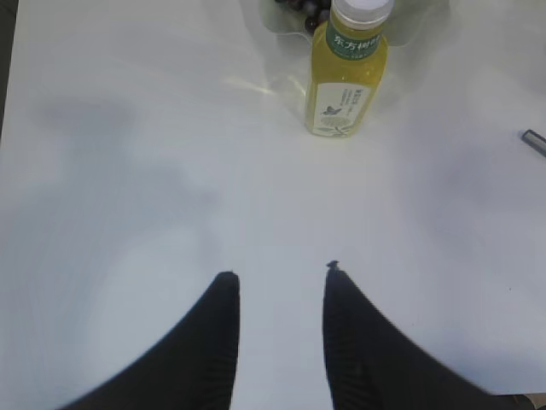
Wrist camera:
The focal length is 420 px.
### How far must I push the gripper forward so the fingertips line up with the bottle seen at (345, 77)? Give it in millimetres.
244 mm

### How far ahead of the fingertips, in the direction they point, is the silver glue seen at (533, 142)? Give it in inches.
13.4 in

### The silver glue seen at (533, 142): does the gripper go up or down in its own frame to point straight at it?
down

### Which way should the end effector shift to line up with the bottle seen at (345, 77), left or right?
right

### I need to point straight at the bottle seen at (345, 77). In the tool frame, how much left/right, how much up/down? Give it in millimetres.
53 mm to the right, then 37 mm up

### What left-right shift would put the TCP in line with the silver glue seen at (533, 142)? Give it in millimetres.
272 mm to the right

